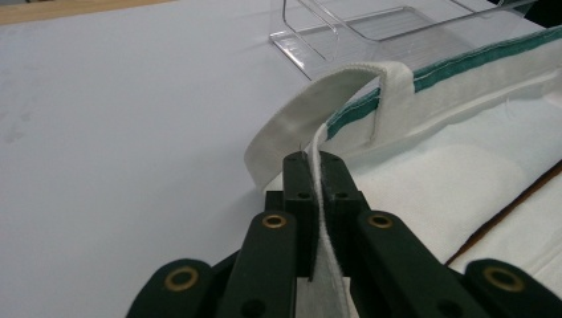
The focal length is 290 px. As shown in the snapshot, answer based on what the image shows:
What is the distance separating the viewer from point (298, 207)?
0.263 feet

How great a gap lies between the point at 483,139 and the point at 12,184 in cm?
33.8

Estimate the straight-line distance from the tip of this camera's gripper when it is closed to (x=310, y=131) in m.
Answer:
0.040

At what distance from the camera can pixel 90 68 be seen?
0.280 meters

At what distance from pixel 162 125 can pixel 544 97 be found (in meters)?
0.325

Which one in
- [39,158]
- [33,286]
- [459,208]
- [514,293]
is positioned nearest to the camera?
[514,293]

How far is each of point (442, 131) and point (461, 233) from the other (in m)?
0.072

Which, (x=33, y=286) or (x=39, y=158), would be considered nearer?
(x=33, y=286)

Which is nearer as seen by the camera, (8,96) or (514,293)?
(514,293)

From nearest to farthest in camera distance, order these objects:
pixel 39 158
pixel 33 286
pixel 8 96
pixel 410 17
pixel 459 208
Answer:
pixel 33 286
pixel 459 208
pixel 39 158
pixel 8 96
pixel 410 17

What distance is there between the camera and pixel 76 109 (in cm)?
24.4

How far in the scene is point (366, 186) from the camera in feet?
0.591

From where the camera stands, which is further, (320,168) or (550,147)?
(550,147)

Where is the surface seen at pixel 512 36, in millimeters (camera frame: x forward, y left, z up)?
(412, -334, 177)

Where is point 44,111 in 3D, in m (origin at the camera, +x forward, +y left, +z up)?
(0.239, 0.199, 0.040)

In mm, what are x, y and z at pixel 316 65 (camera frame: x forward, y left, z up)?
(294, -36, 96)

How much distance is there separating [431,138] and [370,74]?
0.113 metres

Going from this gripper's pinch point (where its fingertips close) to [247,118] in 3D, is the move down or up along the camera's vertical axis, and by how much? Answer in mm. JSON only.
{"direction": "up", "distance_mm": 44}

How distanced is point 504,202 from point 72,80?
37.2cm

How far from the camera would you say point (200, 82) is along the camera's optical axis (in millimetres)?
281

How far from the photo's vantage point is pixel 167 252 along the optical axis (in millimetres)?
178

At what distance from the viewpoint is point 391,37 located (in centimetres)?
22.1

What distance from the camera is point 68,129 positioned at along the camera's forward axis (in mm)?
231

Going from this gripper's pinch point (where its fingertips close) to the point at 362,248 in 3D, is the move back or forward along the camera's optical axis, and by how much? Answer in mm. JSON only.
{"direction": "back", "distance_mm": 45}

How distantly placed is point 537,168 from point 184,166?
26.6cm

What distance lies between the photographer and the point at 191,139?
236 mm

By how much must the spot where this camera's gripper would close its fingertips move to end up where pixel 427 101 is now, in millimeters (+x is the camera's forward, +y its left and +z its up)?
(62, -80, 43)
